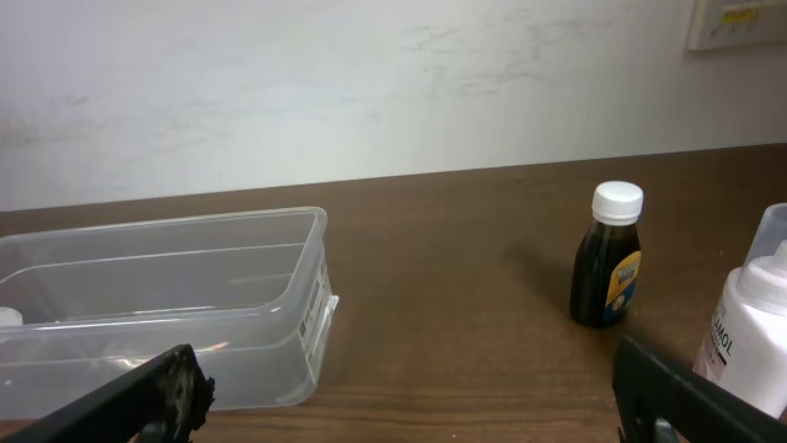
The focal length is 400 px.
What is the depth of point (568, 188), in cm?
52.2
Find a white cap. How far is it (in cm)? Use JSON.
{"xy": [619, 195], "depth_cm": 26.8}
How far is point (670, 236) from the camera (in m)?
0.406
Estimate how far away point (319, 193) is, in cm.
61.2
